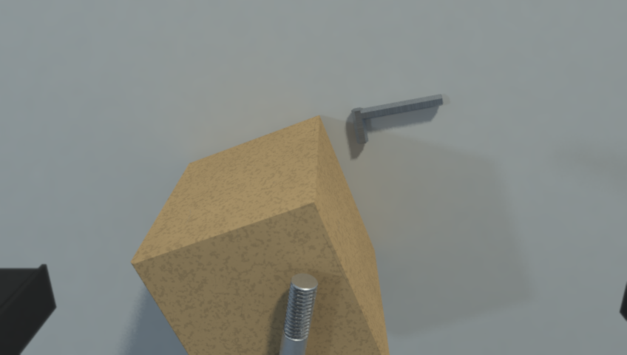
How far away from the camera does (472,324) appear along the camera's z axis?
32.5cm

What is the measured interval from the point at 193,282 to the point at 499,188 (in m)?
0.169

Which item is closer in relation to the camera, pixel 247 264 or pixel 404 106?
pixel 247 264

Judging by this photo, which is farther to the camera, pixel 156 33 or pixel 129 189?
pixel 129 189

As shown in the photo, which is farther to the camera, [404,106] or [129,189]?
[129,189]

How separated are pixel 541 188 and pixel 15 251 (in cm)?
29.3

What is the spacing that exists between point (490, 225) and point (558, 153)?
0.169 feet

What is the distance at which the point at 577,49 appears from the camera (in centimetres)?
25.7

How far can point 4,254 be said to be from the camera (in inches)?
12.31

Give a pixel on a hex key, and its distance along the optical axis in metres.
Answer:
(389, 110), 0.266 metres

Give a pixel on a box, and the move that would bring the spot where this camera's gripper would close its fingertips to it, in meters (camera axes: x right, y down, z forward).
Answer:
(257, 246), offset (-0.024, 0.004, 0.094)

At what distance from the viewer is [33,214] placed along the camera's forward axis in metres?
0.301

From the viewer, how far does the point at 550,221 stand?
295 mm

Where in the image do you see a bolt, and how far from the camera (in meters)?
(298, 314), 0.193 meters

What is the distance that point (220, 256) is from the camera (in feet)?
0.649

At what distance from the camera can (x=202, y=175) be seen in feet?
0.846

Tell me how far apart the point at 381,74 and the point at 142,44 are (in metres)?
0.116

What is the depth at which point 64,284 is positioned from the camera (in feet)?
1.051

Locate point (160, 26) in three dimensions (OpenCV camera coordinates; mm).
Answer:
(-72, -71, 257)

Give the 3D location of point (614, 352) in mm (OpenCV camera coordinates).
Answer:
(183, 106, 331)
